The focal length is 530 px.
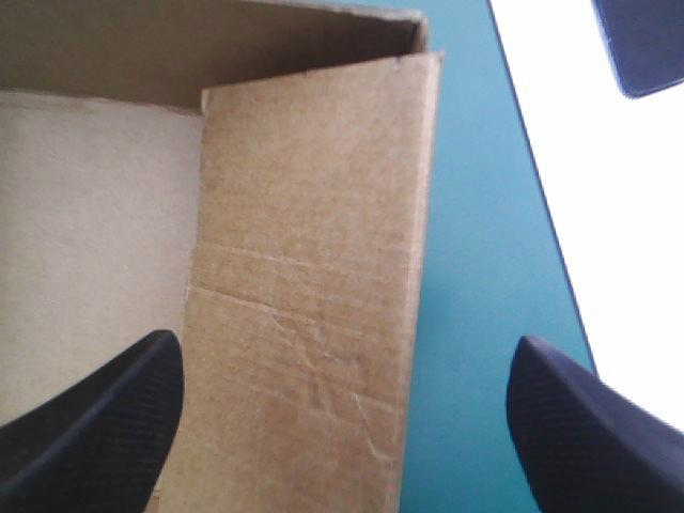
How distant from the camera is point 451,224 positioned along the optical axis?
0.257 metres

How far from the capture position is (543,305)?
0.256m

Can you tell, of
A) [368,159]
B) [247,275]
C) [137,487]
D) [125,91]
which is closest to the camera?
[137,487]

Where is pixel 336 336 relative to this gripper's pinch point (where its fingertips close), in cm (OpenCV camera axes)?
(-0.3, 0.1, 4.2)

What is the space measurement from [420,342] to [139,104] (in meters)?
0.178

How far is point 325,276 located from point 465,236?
109 millimetres

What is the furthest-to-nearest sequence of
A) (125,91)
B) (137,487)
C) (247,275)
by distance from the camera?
(125,91), (247,275), (137,487)

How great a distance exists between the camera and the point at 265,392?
0.591 ft

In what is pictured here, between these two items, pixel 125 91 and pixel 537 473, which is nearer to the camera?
pixel 537 473

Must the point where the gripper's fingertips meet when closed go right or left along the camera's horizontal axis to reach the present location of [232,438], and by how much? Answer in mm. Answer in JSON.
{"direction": "left", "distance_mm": 40}

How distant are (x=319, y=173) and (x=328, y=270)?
3.3cm

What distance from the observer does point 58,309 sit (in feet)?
0.838

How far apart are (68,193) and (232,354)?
0.127m

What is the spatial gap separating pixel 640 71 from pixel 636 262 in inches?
3.71

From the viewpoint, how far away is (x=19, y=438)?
7.5 cm

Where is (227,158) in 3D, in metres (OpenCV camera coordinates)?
(-0.044, -0.028, 0.206)

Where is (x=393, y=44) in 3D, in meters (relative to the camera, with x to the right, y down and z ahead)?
(0.019, -0.067, 0.188)

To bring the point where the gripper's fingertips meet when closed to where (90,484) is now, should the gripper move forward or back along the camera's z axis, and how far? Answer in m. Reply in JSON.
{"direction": "back", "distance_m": 0.040}

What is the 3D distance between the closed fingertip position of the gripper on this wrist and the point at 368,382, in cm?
3.7

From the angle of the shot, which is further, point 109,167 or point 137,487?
point 109,167

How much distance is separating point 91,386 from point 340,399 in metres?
0.085

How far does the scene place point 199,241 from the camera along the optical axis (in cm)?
21.1

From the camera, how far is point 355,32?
18.4 centimetres

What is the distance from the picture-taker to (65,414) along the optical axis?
83 millimetres

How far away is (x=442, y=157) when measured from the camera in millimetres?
257

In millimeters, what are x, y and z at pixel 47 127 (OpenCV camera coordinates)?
(-140, -50, 255)

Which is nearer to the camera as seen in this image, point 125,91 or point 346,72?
point 346,72
